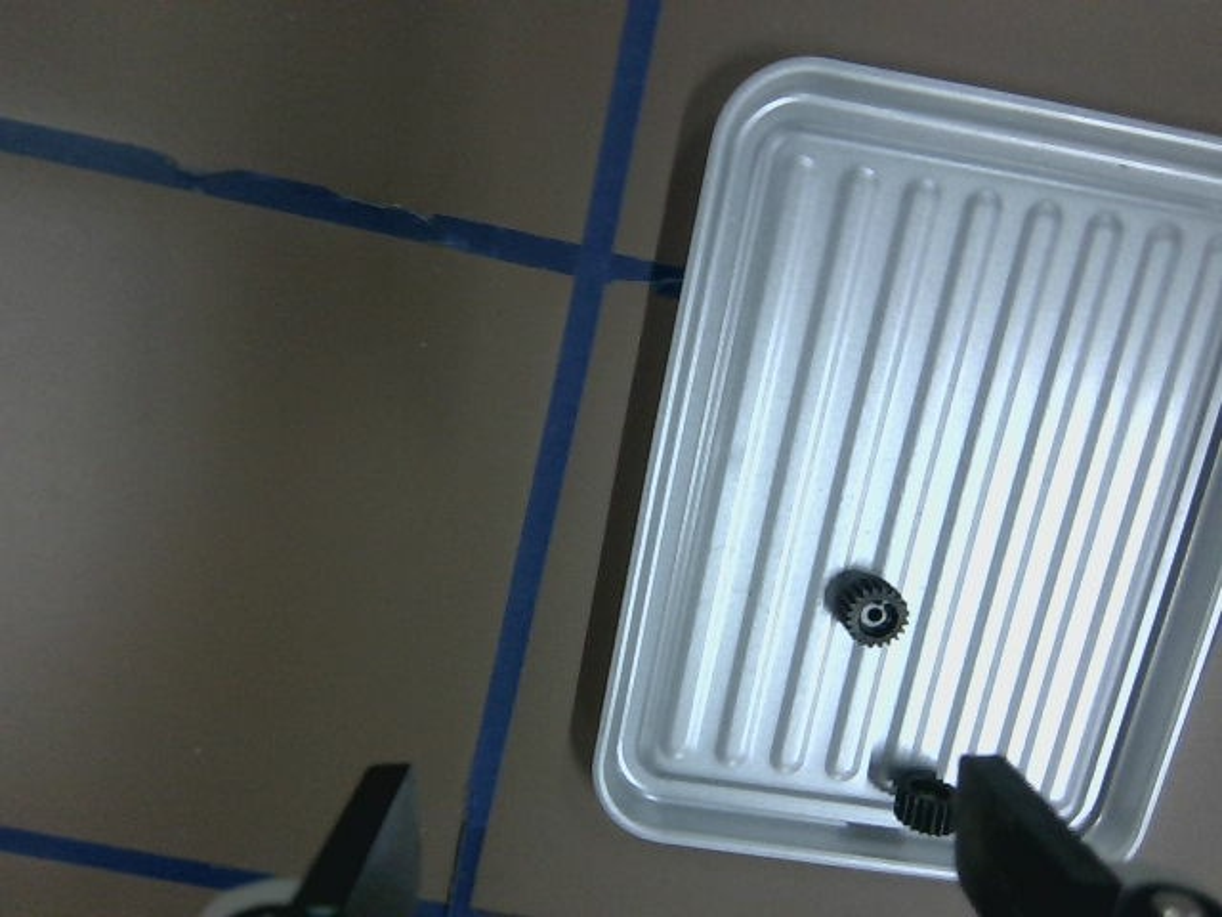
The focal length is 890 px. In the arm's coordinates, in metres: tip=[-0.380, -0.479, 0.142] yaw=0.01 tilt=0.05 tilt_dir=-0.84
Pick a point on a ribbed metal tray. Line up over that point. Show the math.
Ribbed metal tray: at (944, 383)
Spot straight below the gripper: (637, 570)
Offset right in the picture ≈ 0.102 m
Offset up in the picture ≈ 0.060 m
Picture right, in the arm's axes = (cos(yaw), sin(yaw)) = (cos(0.01), sin(0.01)) = (1.000, 0.010)
Picture up, in the arm's axes = (-sin(yaw), cos(yaw)) = (-0.010, 1.000)
Move = offset right * picture right + offset up * picture up = 0.102 * (1.000, 0.010) + 0.060 * (-0.010, 1.000) = (0.101, 0.061) m
Target = tip + move = (-0.380, -0.479) + (0.101, 0.061) = (-0.279, -0.418) m
Distance to move = sqrt(0.101^2 + 0.061^2) = 0.118 m
Lined up already (within 0.02 m)? 0.118 >= 0.02, so no
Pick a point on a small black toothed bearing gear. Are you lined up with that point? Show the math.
Small black toothed bearing gear: at (871, 610)
Spot straight below the gripper: (637, 570)
Offset right in the picture ≈ 0.080 m
Offset up in the picture ≈ -0.018 m
Picture right, in the arm's axes = (cos(yaw), sin(yaw)) = (cos(0.01), sin(0.01)) = (1.000, 0.010)
Picture up, in the arm's axes = (-sin(yaw), cos(yaw)) = (-0.010, 1.000)
Move = offset right * picture right + offset up * picture up = 0.080 * (1.000, 0.010) + (-0.018) * (-0.010, 1.000) = (0.080, -0.017) m
Target = tip + move = (-0.380, -0.479) + (0.080, -0.017) = (-0.300, -0.496) m
Distance to move = sqrt(0.080^2 + (-0.017)^2) = 0.082 m
Lined up (within 0.02 m)? 0.082 >= 0.02, so no
